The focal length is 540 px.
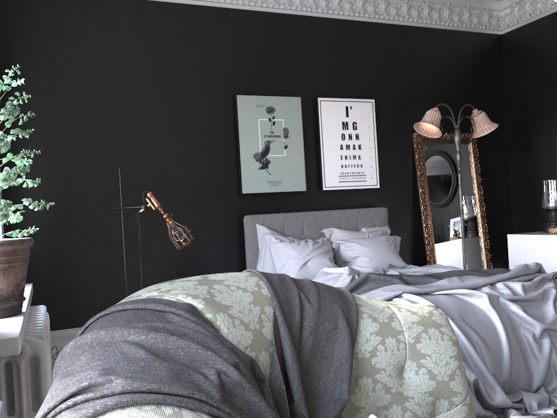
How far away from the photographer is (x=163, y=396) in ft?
2.75

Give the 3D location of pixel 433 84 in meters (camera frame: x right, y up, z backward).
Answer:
(1.96, 1.57, -6.86)

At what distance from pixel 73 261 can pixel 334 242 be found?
2596 millimetres

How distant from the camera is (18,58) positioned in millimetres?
4990

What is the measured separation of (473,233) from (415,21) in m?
2.74

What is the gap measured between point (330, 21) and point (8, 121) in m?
4.62

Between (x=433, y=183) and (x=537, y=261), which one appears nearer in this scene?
(x=537, y=261)

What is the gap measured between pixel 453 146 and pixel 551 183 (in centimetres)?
121

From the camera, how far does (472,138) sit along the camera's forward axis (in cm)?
699

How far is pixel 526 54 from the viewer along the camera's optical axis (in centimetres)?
698

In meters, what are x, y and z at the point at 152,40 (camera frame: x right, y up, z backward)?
(-1.28, 1.70, -5.48)

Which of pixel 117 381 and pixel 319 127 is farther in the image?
pixel 319 127

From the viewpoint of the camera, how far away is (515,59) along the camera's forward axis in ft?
23.4

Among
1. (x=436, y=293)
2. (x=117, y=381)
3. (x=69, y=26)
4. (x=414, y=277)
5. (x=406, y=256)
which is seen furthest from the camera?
(x=406, y=256)

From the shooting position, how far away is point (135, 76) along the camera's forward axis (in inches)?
213

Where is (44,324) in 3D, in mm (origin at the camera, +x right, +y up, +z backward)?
(-1171, -580, -2700)

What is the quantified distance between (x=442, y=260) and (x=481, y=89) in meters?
2.36

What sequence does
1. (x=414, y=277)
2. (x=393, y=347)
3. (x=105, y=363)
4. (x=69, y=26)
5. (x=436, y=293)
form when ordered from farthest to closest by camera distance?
(x=69, y=26) → (x=414, y=277) → (x=436, y=293) → (x=393, y=347) → (x=105, y=363)

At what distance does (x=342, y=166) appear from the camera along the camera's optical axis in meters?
6.25

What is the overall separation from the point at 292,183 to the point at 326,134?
0.71m

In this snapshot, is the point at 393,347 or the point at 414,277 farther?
the point at 414,277

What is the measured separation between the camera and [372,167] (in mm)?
6412

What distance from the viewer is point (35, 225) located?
5003 mm
